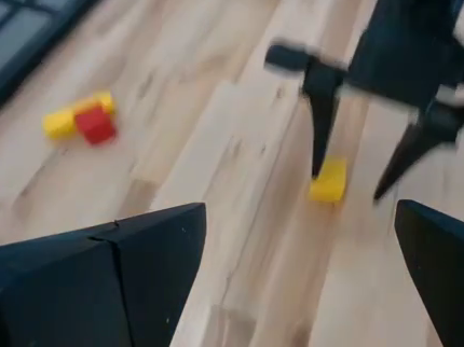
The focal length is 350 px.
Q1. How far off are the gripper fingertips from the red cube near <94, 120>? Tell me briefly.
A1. Looks like 316 mm.

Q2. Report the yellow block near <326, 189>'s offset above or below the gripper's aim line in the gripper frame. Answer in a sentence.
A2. Shift 81 mm down.

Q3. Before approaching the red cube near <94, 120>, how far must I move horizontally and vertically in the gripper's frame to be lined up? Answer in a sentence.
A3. It's 190 mm left and 31 mm down in the gripper's frame.

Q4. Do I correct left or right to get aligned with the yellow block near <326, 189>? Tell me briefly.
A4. Going by the photo, right.

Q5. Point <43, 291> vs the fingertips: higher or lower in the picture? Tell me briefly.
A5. In the picture, point <43, 291> appears lower than the fingertips.

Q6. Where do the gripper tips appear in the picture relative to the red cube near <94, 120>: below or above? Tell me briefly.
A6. The gripper tips appear below the red cube near <94, 120> in the picture.

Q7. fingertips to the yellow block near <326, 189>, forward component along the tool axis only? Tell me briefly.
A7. Around 192 mm forward.

